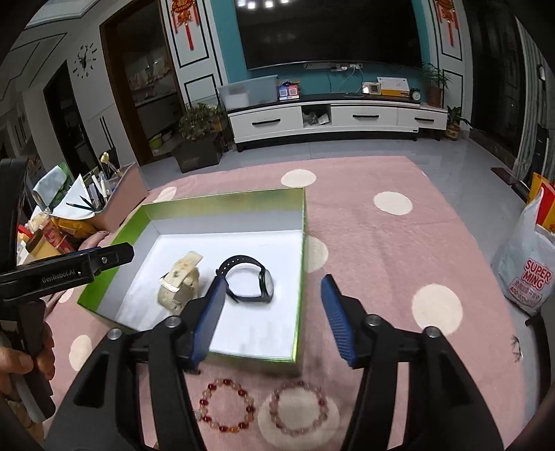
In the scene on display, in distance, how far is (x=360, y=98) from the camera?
4.610 ft

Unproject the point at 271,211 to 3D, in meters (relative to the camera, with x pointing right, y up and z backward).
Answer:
(-0.005, 0.020, -0.294)

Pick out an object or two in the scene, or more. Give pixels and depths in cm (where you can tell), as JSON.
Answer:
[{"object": "black watch", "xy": [250, 281], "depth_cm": 25.7}, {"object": "white plastic bag", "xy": [527, 264]}, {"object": "pink dotted cloth", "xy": [364, 243], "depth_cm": 27.3}, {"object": "pale pink bead bracelet", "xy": [298, 408]}, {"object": "red-and-amber bead bracelet", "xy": [227, 404]}]

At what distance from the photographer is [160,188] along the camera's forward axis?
51.4cm

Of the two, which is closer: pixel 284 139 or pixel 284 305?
pixel 284 305

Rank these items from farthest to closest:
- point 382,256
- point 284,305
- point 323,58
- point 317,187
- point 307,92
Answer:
point 307,92 > point 323,58 > point 317,187 > point 382,256 > point 284,305

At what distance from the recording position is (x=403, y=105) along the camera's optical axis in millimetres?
1353

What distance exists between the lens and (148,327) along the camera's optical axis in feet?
0.720

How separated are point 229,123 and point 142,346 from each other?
1842 mm

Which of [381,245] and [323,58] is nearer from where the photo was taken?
[381,245]

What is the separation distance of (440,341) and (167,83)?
14.389 feet

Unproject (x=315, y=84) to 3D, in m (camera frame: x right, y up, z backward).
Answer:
(0.374, 1.292, -1.616)

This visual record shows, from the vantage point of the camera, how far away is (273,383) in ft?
0.531

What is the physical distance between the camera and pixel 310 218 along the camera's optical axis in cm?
33.0

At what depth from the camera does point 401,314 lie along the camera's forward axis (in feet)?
0.612

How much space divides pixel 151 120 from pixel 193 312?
3387 millimetres

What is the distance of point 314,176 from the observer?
422 millimetres

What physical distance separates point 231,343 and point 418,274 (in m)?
0.234
